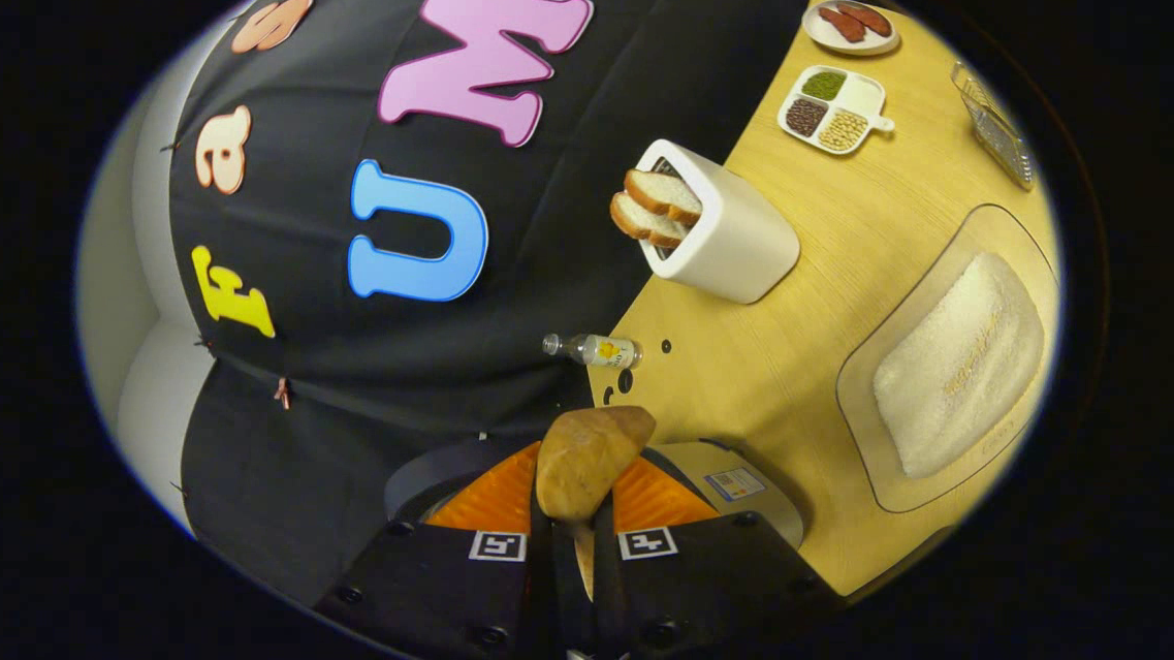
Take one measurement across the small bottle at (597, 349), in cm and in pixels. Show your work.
Actual span ~ 20.0 cm
Endpoints: (542, 343), (640, 355)
Span in the image = sqrt((640 - 542)**2 + (355 - 343)**2) = 99 px
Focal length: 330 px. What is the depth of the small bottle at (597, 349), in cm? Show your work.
Distance from the camera = focal length * actual span / span in the image = 330 * 20.0 / 99 = 66.7 cm
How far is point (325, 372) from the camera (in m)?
0.651
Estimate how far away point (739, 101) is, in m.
0.473
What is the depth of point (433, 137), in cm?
47.8
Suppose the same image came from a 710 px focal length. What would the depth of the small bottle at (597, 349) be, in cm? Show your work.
Distance from the camera = focal length * actual span / span in the image = 710 * 20.0 / 99 = 143.4 cm
